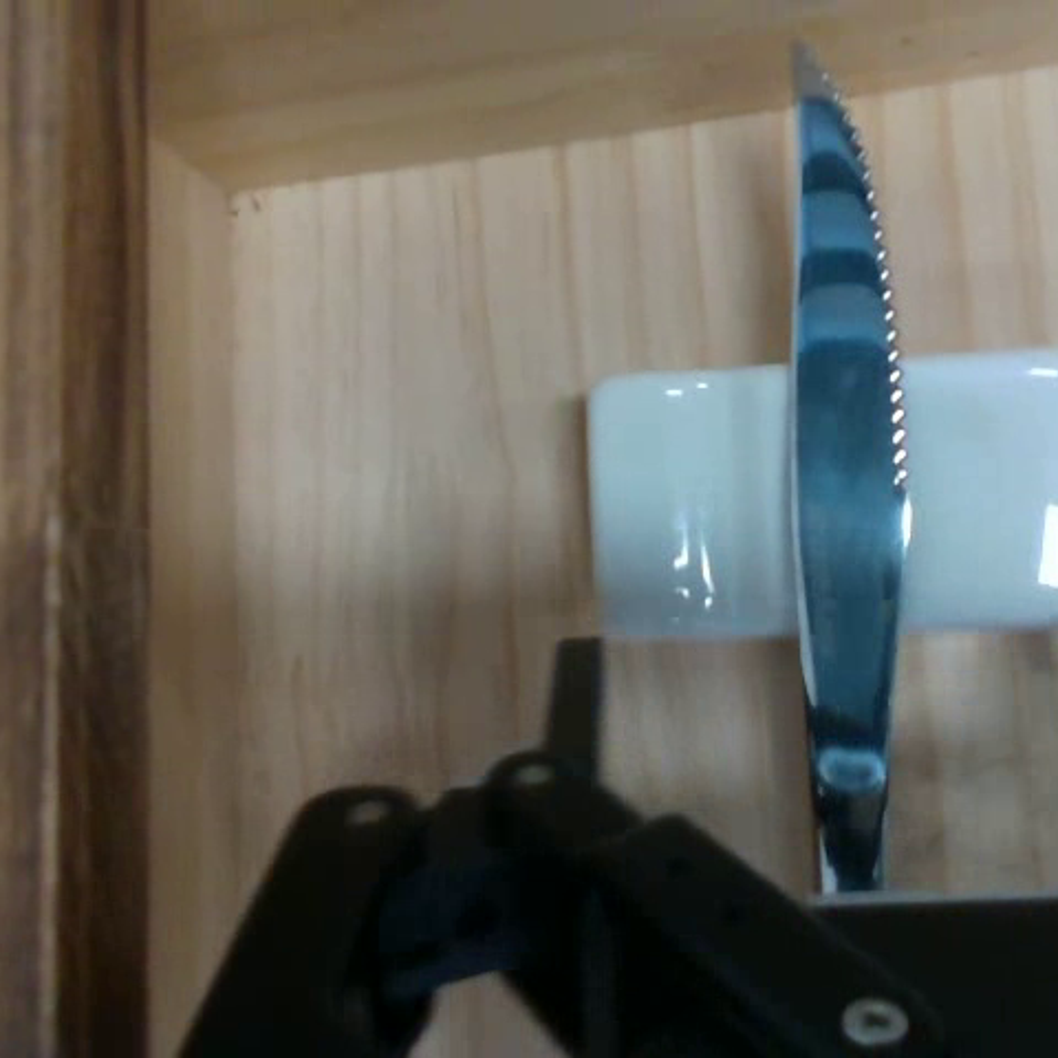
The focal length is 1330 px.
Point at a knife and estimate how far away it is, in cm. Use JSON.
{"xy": [849, 413], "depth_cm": 20.1}
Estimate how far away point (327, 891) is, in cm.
12.1
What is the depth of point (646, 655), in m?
0.23
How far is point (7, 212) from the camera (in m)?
0.14
